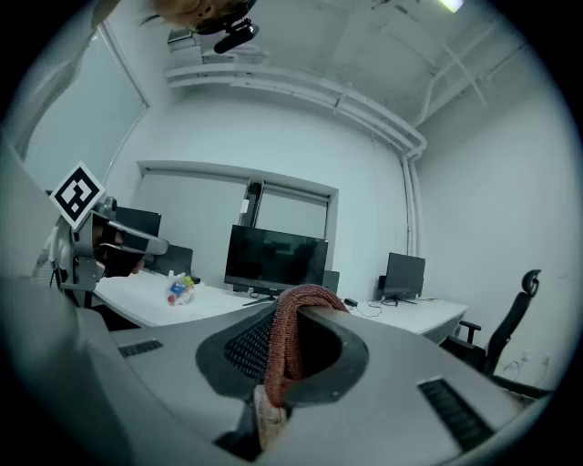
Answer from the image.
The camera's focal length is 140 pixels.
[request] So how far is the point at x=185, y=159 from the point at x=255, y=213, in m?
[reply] 0.863 metres
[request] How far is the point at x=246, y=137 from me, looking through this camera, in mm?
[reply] 1158 millimetres
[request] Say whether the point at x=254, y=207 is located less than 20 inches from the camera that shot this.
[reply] no
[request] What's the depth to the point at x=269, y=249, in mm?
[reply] 826 millimetres
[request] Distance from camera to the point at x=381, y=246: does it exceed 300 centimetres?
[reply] no
